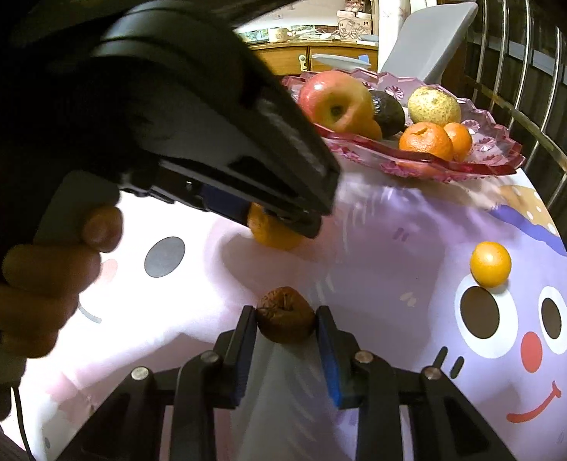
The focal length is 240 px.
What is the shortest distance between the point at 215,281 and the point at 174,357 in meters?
0.059

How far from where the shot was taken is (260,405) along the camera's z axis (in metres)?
0.099

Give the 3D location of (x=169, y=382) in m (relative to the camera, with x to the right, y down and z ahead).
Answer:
(-0.039, 0.050, 0.061)

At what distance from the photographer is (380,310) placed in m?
0.127

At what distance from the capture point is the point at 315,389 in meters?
0.102

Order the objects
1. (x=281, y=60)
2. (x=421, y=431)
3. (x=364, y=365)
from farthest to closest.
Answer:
(x=281, y=60) → (x=364, y=365) → (x=421, y=431)

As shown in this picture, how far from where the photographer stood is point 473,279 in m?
0.128

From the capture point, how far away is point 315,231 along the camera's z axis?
0.473 ft

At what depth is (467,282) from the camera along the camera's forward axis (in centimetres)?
12.8

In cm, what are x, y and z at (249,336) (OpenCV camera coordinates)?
(-1.5, 4.6, 9.5)

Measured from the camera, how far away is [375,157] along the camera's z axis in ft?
0.451

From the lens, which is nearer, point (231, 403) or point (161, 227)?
point (231, 403)

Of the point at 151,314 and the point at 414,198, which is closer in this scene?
the point at 151,314

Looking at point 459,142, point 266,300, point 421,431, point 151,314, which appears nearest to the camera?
point 421,431

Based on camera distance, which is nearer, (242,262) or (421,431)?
(421,431)

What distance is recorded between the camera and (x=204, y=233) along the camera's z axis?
185mm

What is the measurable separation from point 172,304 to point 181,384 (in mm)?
101

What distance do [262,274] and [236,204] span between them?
0.049m

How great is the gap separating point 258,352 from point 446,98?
29.5 cm

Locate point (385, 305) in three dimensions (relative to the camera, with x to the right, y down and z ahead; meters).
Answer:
(0.062, 0.045, 0.129)

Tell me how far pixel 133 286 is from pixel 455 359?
236 mm

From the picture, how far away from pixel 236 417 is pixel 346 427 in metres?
0.059

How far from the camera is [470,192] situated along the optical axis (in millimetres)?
187
